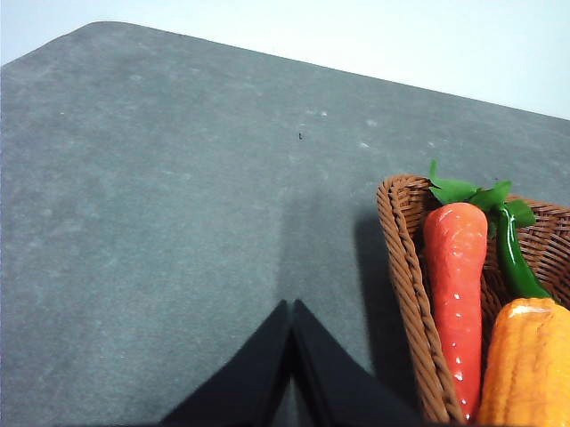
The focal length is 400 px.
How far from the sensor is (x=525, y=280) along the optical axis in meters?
0.280

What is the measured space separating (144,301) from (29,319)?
60 mm

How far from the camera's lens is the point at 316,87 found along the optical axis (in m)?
0.622

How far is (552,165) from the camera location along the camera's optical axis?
22.20 inches

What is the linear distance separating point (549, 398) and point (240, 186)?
10.78 inches

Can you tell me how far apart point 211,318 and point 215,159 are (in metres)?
0.189

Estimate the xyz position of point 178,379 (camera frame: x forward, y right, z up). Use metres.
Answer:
(0.217, -0.063, -0.089)

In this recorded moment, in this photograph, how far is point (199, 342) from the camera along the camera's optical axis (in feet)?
0.776

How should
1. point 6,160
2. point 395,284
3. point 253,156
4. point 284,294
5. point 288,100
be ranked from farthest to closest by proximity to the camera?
point 288,100
point 253,156
point 6,160
point 284,294
point 395,284

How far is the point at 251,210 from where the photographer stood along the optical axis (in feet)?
1.136

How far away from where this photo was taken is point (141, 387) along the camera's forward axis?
0.210m

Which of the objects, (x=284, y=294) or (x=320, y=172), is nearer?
(x=284, y=294)

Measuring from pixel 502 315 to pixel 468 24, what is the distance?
57.9cm

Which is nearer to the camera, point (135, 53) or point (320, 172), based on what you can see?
point (320, 172)

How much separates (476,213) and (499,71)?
548mm

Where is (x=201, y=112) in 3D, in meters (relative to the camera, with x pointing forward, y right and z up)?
(0.472, -0.110, 0.117)

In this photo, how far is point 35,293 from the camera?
9.46 inches

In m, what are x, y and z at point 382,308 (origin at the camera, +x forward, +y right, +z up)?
(0.287, 0.061, -0.068)

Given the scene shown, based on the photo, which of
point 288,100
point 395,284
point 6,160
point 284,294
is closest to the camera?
point 395,284

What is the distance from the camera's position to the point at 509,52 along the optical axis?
0.686m

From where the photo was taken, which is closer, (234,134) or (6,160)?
(6,160)

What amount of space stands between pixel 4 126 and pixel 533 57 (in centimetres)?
76.1

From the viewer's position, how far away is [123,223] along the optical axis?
30.1cm
